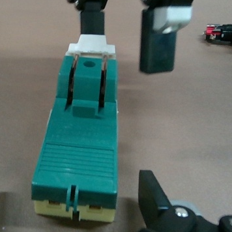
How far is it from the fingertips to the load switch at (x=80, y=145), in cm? 4.0 cm.
